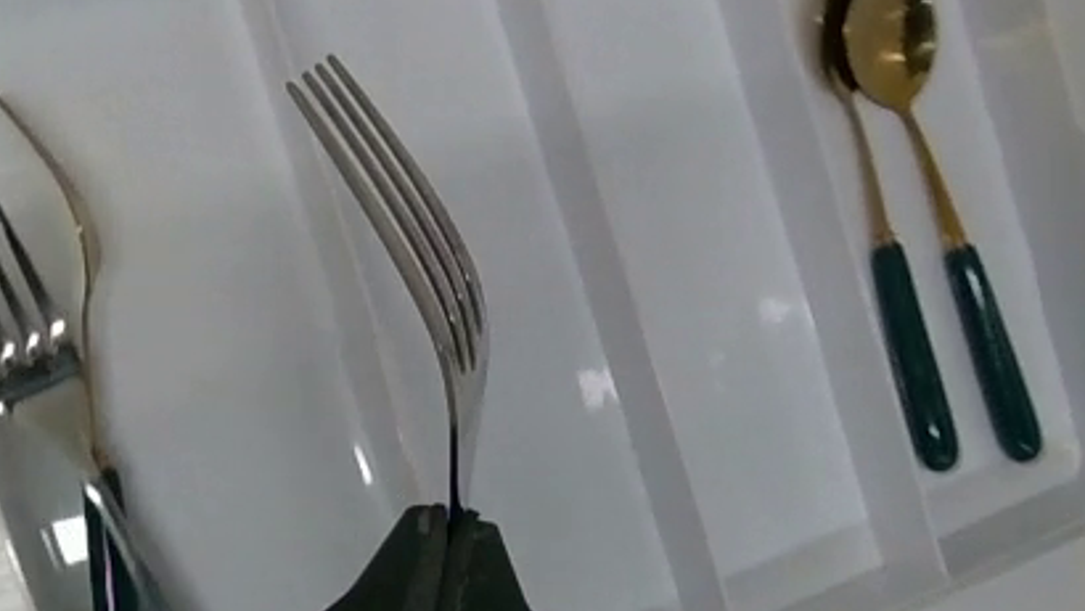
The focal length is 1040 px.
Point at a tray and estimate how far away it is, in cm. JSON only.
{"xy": [572, 9], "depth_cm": 33.8}
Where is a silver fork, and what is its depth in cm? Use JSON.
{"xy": [19, 345], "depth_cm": 27.9}
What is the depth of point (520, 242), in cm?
33.2
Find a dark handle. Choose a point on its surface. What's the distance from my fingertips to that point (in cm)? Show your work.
Where the fingertips would meet: pixel (444, 539), depth ~ 14.9 cm
Dark handle: pixel (1006, 398), depth ~ 37.6 cm
Ahead = object depth - fingertip depth = 37.6 - 14.9 = 22.7 cm
Right of the fingertips ~ 19.5 cm
Down from the fingertips ~ -2.6 cm
Distance = sqrt(ahead**2 + right**2 + down**2) = sqrt(22.7**2 + 19.5**2 + (-2.6)**2) = 30.0 cm
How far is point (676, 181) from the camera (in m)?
0.349
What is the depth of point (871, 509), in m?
0.364
